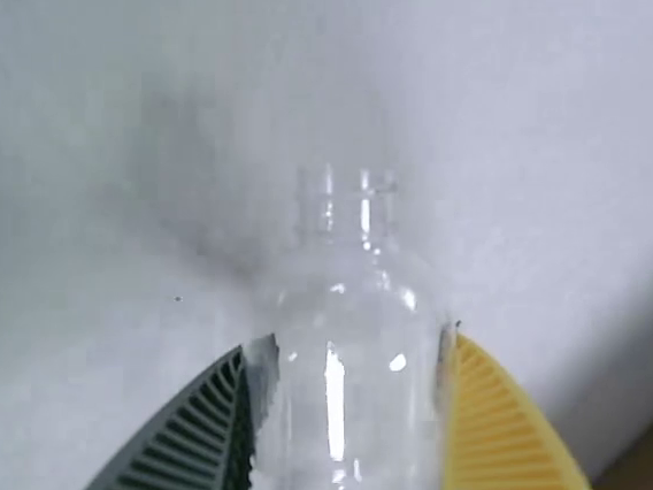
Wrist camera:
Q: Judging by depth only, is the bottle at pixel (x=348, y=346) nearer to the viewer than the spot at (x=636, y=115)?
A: yes
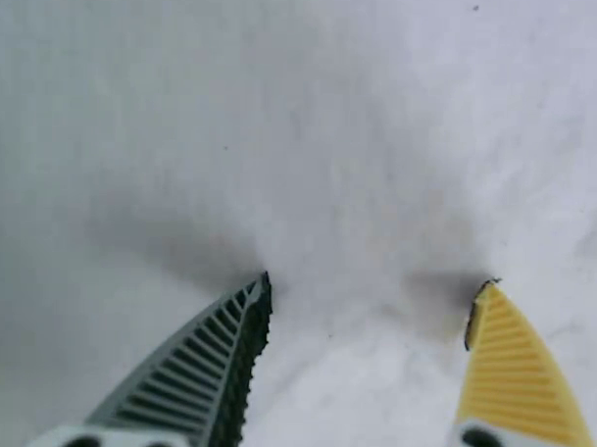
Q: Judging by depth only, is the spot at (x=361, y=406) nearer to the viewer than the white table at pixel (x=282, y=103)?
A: no
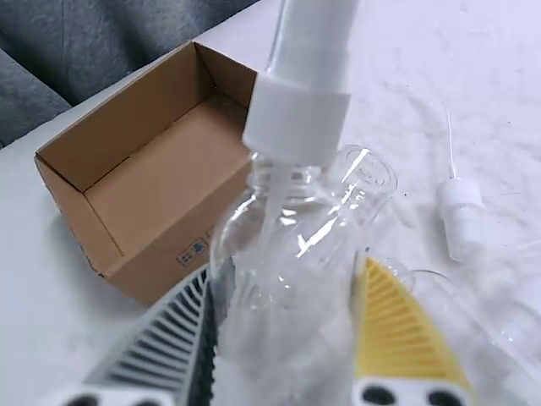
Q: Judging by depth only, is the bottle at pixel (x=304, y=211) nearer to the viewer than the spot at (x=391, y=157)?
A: yes
